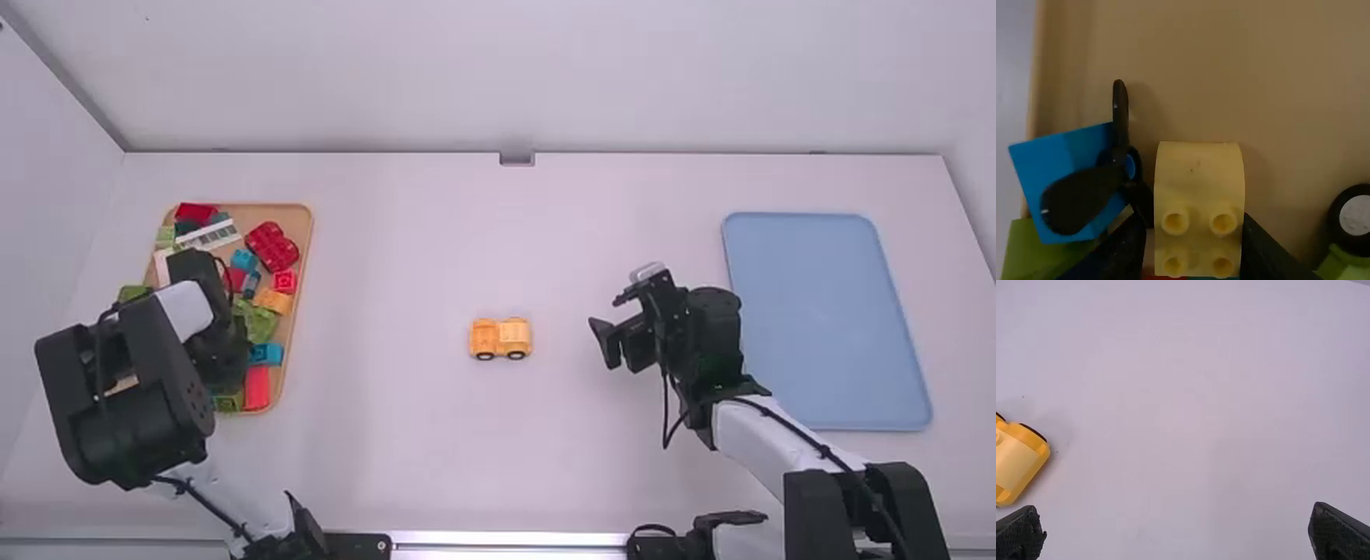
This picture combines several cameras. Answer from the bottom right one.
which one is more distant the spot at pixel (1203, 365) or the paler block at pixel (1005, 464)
The spot at pixel (1203, 365)
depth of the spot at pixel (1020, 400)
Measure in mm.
255 mm
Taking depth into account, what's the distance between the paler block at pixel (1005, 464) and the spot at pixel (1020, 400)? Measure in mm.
91 mm
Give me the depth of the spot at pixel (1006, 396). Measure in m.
0.258 m
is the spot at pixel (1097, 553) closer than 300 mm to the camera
Yes
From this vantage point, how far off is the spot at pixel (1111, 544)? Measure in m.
0.188 m
